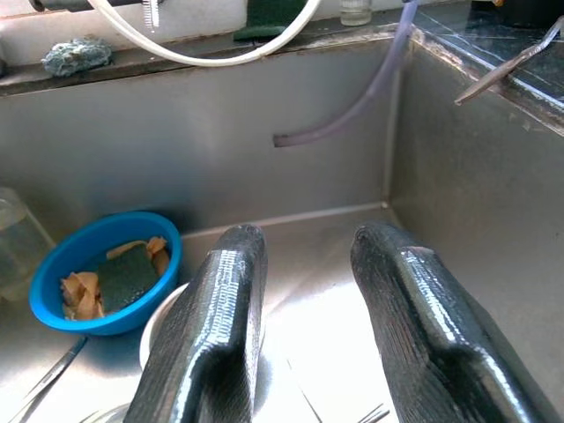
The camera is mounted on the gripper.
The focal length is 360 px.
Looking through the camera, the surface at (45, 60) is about 33 cm away.
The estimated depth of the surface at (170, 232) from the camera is 41 cm.
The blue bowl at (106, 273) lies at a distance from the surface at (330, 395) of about 28 cm.
